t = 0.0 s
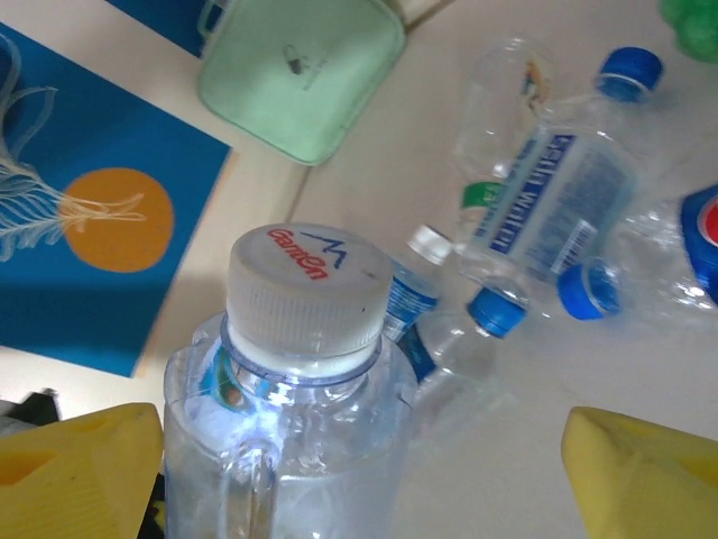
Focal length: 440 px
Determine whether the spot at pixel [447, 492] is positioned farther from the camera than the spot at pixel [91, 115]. no
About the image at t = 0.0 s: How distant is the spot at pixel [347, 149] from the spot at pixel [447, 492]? I get 51 cm.
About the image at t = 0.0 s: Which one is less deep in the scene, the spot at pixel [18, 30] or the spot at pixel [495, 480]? The spot at pixel [495, 480], it seems.
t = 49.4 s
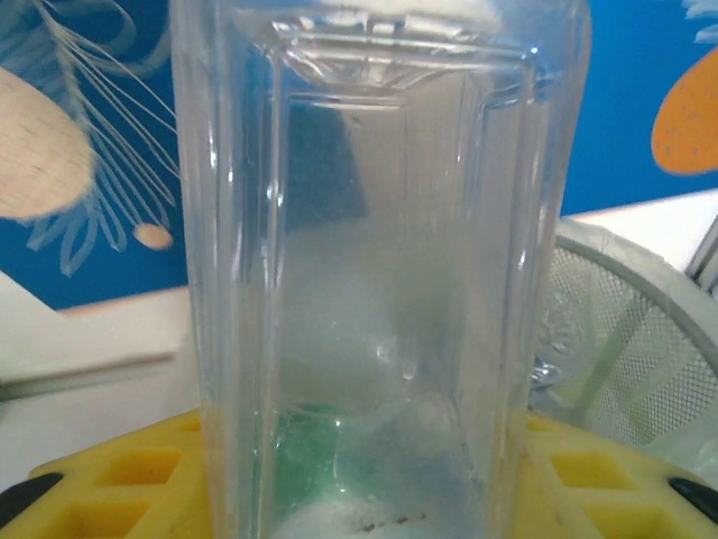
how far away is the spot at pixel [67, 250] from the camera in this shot Around 47 cm.
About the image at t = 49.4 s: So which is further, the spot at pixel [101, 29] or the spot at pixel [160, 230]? the spot at pixel [160, 230]
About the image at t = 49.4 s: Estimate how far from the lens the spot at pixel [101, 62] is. Roughly 32 cm.
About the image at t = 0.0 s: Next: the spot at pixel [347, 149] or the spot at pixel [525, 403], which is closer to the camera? The spot at pixel [525, 403], it seems.
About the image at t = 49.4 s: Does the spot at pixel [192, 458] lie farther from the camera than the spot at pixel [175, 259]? no
